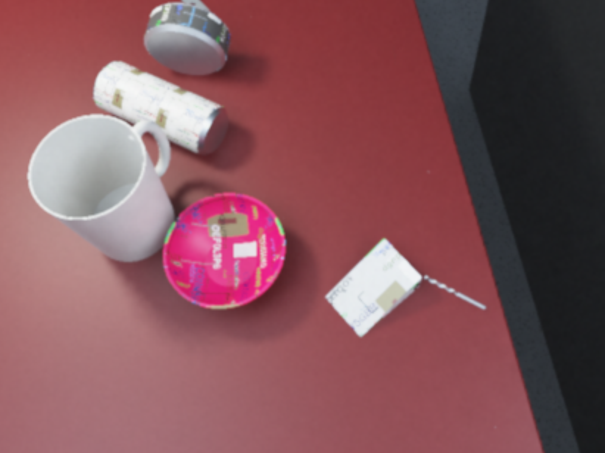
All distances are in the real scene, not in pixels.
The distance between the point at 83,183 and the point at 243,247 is 16 cm.
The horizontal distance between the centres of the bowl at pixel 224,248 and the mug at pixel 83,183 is 11 cm.
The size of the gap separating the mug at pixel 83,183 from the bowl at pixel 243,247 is 1 cm.
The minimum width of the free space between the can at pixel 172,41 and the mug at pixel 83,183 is 11 cm.
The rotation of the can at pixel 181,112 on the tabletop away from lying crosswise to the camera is 29°.
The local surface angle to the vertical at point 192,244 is 49°.
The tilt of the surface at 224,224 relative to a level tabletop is 39°.
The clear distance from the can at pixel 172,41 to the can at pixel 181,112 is 2 cm.
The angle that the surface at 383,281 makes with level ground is 19°.
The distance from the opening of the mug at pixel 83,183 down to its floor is 12 cm.
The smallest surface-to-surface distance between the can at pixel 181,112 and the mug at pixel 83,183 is 2 cm.
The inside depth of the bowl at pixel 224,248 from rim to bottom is 4 cm.
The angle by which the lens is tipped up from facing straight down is 23°.
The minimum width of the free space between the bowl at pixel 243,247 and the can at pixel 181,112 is 6 cm.
